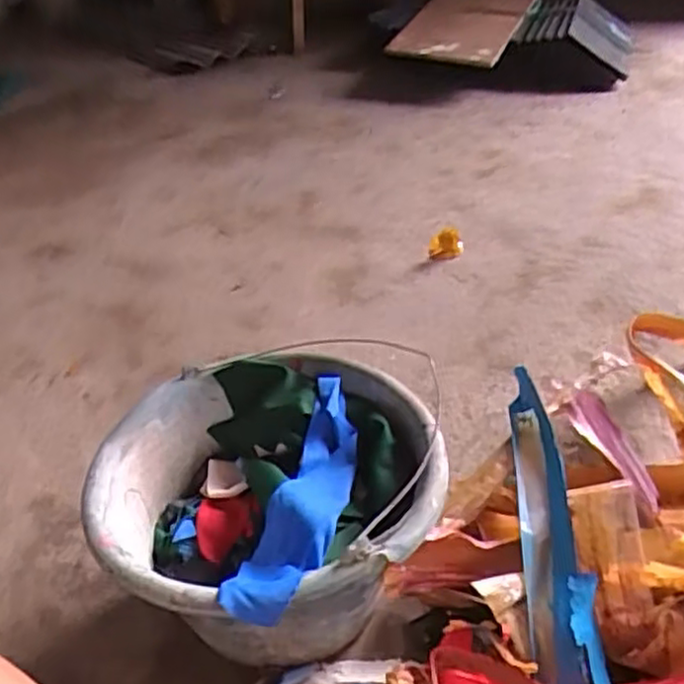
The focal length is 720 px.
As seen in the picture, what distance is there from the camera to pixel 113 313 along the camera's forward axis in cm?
94.0

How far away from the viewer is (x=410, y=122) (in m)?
1.404

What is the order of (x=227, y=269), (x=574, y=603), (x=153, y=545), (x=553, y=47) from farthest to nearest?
1. (x=553, y=47)
2. (x=227, y=269)
3. (x=153, y=545)
4. (x=574, y=603)

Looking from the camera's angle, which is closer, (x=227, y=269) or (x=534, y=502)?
(x=534, y=502)

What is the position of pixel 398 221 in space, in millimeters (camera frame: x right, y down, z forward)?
(87, -184, 1125)

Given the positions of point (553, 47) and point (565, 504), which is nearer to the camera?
point (565, 504)

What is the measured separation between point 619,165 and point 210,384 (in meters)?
0.918

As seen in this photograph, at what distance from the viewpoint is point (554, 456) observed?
604mm

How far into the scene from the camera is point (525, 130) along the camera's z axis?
4.546 ft

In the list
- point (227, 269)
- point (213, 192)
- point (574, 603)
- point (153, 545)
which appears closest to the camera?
point (574, 603)

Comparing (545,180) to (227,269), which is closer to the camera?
(227,269)

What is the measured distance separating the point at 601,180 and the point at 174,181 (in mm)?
725

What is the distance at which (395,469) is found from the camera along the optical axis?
549 mm

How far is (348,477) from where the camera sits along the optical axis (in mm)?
557

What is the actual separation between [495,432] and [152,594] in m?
0.428

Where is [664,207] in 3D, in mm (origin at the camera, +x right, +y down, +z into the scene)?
(484, -202, 1104)

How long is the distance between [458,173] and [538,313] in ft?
1.402

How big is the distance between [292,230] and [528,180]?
41.9cm

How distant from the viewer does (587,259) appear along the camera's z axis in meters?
1.013

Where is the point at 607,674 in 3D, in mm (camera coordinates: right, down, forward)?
(188, 235, 502)

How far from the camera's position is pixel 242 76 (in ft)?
5.651

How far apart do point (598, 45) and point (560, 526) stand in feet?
4.499

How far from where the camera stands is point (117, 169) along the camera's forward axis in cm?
133.4
